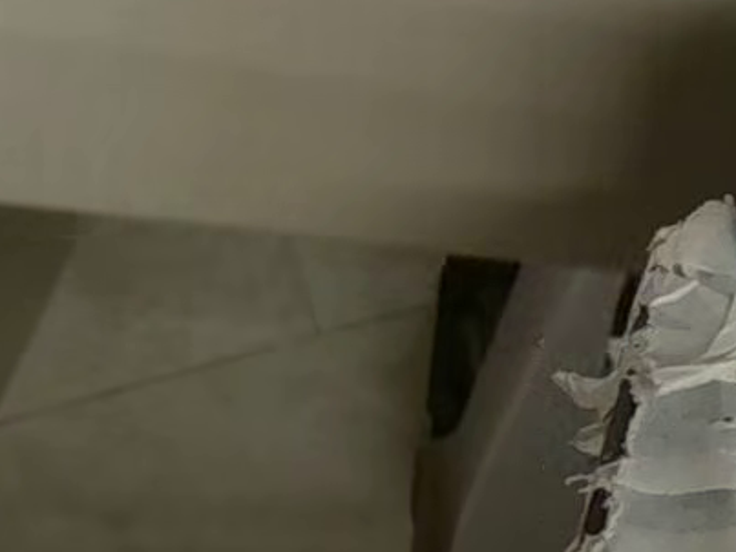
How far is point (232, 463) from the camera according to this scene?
4.031 ft

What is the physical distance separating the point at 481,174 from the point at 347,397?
3.400ft

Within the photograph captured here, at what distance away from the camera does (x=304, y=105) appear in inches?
6.71

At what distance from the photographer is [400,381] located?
3.920ft

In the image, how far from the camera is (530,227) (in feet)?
0.58

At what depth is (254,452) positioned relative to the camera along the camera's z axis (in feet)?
4.01

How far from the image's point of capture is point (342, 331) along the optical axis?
1173 millimetres

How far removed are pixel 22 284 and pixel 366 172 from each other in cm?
74.8

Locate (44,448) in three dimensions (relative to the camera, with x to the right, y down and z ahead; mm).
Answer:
(-293, 165, 1216)

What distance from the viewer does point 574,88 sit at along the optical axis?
0.17 m

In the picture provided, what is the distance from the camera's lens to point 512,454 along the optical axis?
0.94m

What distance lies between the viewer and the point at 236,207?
0.18m

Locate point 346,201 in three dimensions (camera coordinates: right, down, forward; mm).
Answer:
(-2, -10, 176)

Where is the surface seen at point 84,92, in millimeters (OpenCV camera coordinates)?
(-35, -24, 169)
